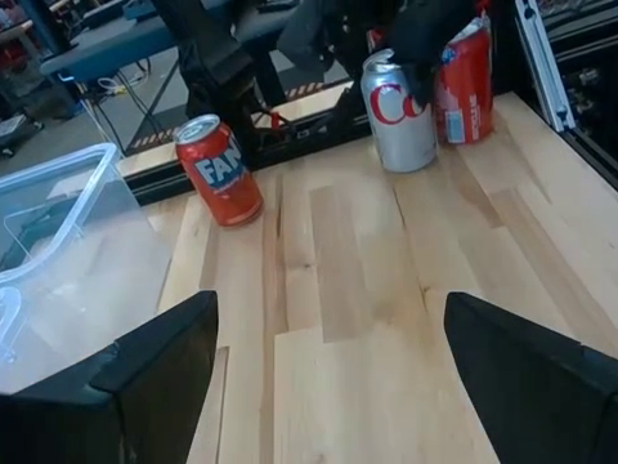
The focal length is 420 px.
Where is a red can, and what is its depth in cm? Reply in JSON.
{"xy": [210, 160], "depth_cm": 43.8}
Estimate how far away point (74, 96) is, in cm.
102.2
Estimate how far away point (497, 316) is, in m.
0.089
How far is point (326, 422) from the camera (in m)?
0.300
